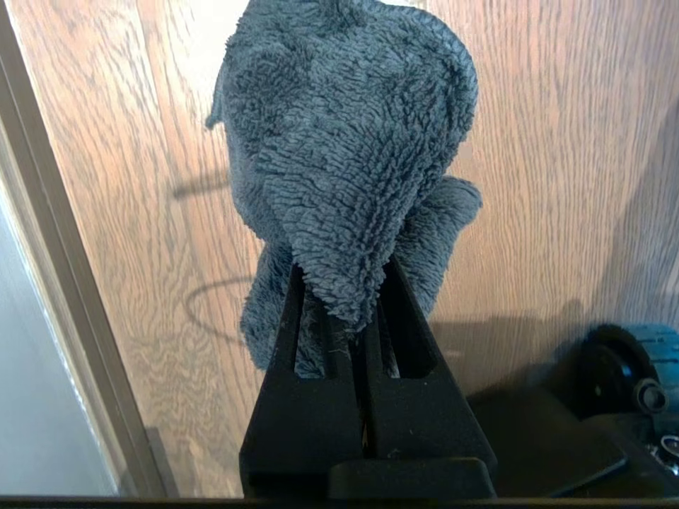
How far from the camera would you say pixel (610, 221) is? Tell me briefly.

About 51.1 centimeters.

Please estimate how far pixel (652, 239) lies from pixel (519, 94). Tell me briefly.

Straight line: 22.6 centimeters.

Pixel (635, 71) or pixel (660, 300): which one is nearer the camera? Tell me briefly.

Pixel (635, 71) is nearer the lens.

Estimate how far from the lens pixel (652, 239) is. Tell me briefly.

The depth is 52.2 centimeters.

What's the spatial distance between pixel (610, 221) and pixel (660, 300)? Tell me briefly.

Roughly 12.6 centimeters.

